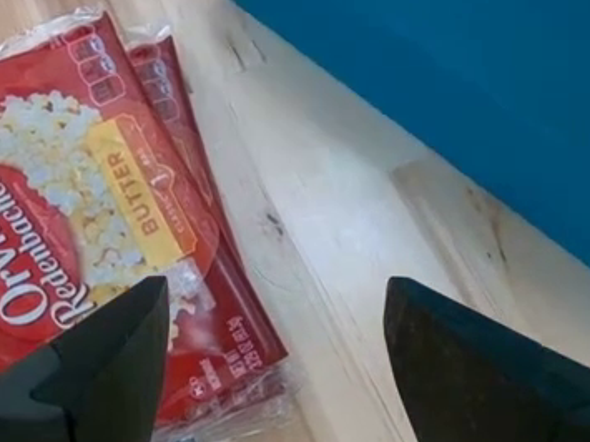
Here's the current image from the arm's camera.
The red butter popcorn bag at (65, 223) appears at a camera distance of 0.192 meters.
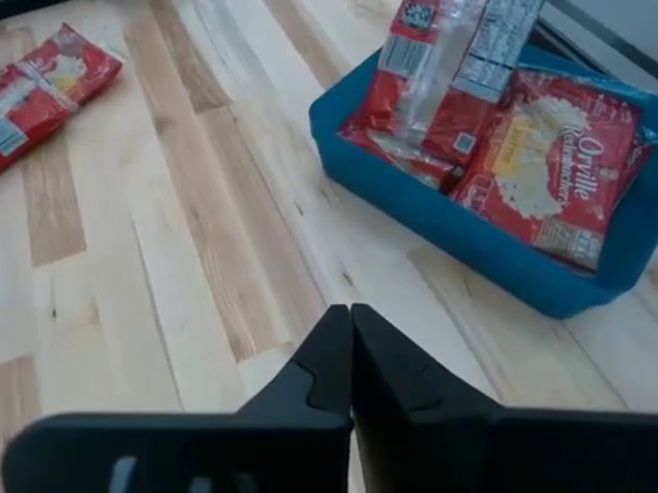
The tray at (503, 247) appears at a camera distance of 0.305 meters.
